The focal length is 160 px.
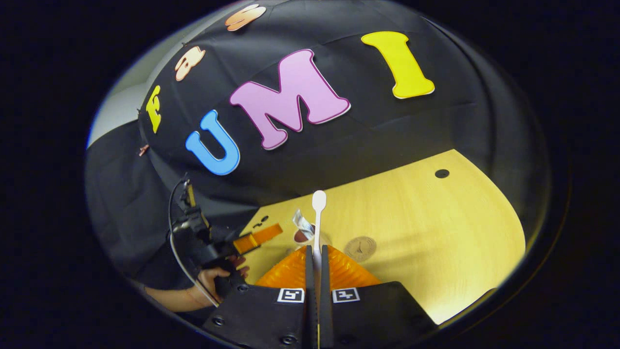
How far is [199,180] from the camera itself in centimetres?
77.9

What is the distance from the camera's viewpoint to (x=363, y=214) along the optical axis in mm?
454

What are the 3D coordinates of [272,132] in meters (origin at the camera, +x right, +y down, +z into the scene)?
(-0.140, -0.177, 0.553)

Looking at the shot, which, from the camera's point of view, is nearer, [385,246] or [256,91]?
[385,246]

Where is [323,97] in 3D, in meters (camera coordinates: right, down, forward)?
(0.044, -0.281, 0.444)

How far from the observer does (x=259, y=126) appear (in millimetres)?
542

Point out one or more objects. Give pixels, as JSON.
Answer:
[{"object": "toothbrush", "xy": [318, 218]}]

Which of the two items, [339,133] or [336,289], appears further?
[339,133]

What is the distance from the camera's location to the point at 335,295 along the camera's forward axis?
0.193 ft

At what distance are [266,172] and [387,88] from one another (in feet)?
2.019

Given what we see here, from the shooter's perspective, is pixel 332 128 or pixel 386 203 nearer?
pixel 386 203

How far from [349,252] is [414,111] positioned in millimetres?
543

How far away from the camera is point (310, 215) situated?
0.592 m

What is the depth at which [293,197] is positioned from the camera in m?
0.798

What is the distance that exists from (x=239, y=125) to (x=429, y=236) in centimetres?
72.6

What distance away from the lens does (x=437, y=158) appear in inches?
17.98

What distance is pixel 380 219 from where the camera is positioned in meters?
0.396

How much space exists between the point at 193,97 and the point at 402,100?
0.829 m
